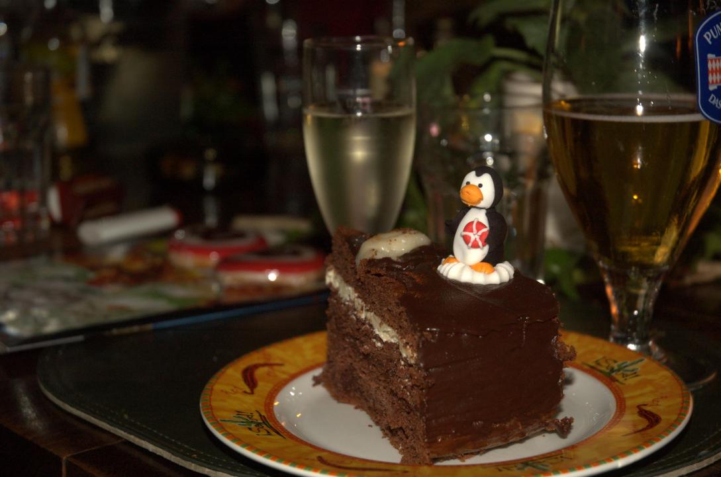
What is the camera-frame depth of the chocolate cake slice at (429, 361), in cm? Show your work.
Edges: (326, 349), (573, 349)
True size parallel to the image plane ≈ 10.6 cm
Size in the image = 573 − 326 = 247 px
Focal length ≈ 1440 px
Distance = focal length × true size ÷ size in the image = 1440 × 10.6 ÷ 247 = 61.8 cm
